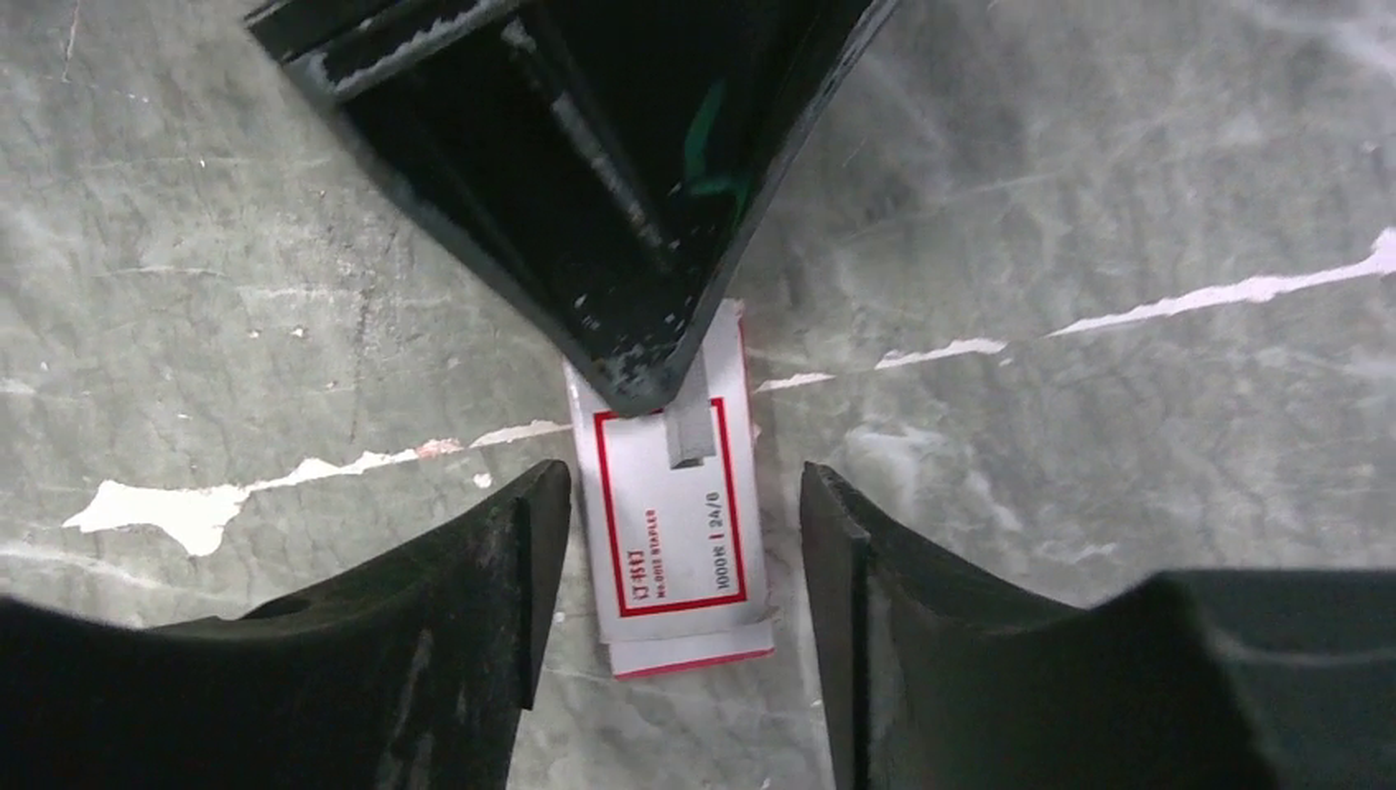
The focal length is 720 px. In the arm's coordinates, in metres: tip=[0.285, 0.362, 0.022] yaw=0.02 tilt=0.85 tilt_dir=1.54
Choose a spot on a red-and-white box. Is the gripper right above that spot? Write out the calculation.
Red-and-white box: pixel (665, 464)
Spot straight below the gripper: (683, 481)
Error right in the picture ≈ -0.003 m
Error up in the picture ≈ 0.004 m
Picture right, in the arm's axes = (cos(yaw), sin(yaw)) = (cos(0.02), sin(0.02)) = (1.000, 0.020)
Picture up, in the arm's axes = (-sin(yaw), cos(yaw)) = (-0.020, 1.000)
Move = error right × picture right + error up × picture up = -0.003 × (1.000, 0.020) + 0.004 × (-0.020, 1.000) = (-0.003, 0.004) m
Target = tip + move = (0.285, 0.362) + (-0.003, 0.004) = (0.282, 0.366) m
Length of the move = √((-0.003)² + 0.004²) = 0.005 m
Lined up (within 0.02 m)? 0.005 < 0.02, so yes
